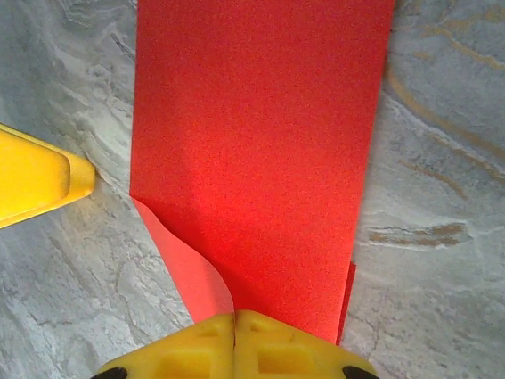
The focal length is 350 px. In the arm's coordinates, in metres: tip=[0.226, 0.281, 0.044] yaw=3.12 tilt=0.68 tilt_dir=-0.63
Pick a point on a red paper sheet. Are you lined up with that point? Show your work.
Red paper sheet: pixel (258, 78)
Spot straight below the gripper: (280, 297)
Error right in the picture ~ -0.007 m
Error up in the picture ~ 0.072 m
Picture right, in the arm's axes = (cos(yaw), sin(yaw)) = (cos(3.12), sin(3.12)) = (-1.000, 0.022)
Picture up, in the arm's axes = (-sin(yaw), cos(yaw)) = (-0.022, -1.000)
Move = error right * picture right + error up * picture up = -0.007 * (-1.000, 0.022) + 0.072 * (-0.022, -1.000) = (0.005, -0.072) m
Target = tip + move = (0.226, 0.281) + (0.005, -0.072) = (0.231, 0.209) m
Length of the move = sqrt(0.005**2 + (-0.072)**2) = 0.072 m
Lined up (within 0.02 m)? 0.072 >= 0.02, so no
